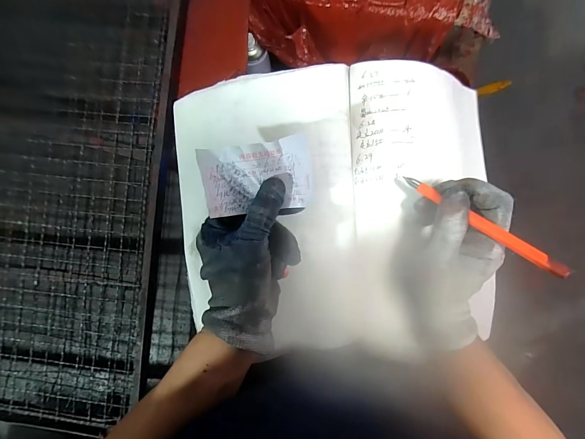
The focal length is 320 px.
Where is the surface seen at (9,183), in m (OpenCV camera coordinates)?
(-0.618, -0.078, 0.695)

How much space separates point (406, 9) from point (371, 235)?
1.369ft

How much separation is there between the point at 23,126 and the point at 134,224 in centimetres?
29.1

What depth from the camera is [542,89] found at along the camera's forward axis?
2.436ft

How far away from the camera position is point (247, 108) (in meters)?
0.316

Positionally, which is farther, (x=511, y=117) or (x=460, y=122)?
(x=511, y=117)

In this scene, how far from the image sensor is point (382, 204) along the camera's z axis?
13.05 inches

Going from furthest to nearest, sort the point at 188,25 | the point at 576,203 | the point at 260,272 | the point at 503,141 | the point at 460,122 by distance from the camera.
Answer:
the point at 503,141 > the point at 576,203 > the point at 188,25 > the point at 460,122 > the point at 260,272

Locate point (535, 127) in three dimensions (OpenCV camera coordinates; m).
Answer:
(0.578, -0.218, 0.757)

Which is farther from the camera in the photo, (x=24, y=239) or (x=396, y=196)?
(x=24, y=239)

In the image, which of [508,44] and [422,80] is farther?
[508,44]

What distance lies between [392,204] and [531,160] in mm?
663

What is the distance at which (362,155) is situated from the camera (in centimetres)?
32.6

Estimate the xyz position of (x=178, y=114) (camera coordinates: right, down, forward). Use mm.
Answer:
(-123, -114, 345)

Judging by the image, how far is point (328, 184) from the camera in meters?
0.327

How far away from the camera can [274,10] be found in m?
0.561

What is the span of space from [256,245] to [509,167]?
807mm

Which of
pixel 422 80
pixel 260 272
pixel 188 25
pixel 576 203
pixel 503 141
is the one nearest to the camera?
pixel 260 272

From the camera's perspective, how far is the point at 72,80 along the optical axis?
69.4 centimetres

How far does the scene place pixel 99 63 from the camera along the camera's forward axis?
0.702 meters

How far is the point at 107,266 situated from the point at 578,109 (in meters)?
1.097

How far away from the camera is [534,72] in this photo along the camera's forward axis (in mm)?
745

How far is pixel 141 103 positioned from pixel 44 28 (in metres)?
0.319
